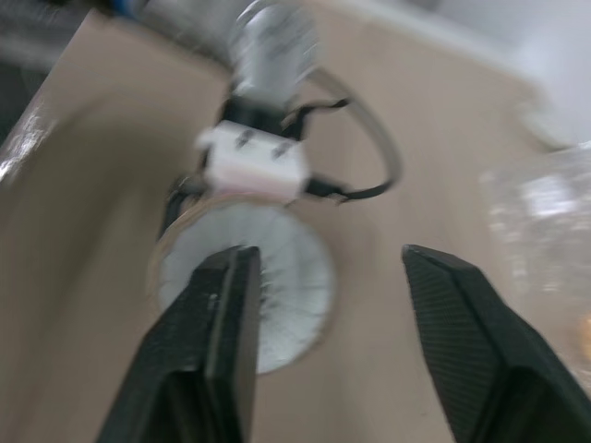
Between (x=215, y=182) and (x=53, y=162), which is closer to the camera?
(x=215, y=182)

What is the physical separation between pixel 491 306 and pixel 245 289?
0.046 meters

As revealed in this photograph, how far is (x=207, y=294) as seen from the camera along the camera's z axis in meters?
0.067

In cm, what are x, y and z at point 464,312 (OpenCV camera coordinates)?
(3.1, 1.7, 6.8)

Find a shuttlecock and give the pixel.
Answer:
(287, 268)

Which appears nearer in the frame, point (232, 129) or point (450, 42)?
point (232, 129)

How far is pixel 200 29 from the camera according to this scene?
0.242 metres

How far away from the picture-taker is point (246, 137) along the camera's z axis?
19.8 centimetres

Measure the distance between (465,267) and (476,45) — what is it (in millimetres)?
877

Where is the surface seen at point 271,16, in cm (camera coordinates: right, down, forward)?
(-1.6, -12.8, 22.3)

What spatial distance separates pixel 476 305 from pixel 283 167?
134 mm

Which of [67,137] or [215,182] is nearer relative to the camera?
[215,182]

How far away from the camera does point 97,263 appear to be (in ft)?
0.798

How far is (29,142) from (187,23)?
0.505ft

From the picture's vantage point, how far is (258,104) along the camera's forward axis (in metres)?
0.221

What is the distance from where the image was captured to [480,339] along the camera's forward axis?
63 millimetres

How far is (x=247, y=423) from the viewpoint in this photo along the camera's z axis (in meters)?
0.066

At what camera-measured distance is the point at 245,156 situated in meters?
0.182
